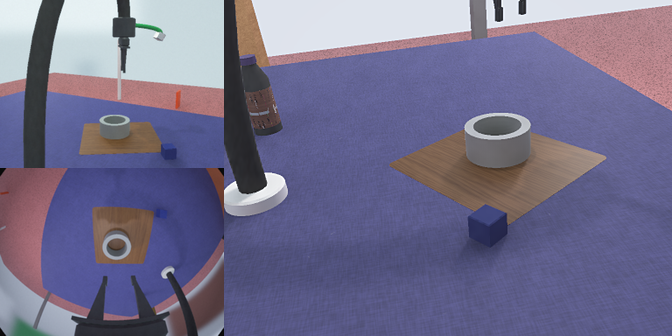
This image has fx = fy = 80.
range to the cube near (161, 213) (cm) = 24.5
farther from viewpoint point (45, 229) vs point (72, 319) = point (45, 229)
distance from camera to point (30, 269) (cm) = 160.9
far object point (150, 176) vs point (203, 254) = point (203, 254)
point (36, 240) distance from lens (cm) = 115.4
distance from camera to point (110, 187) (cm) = 23.2
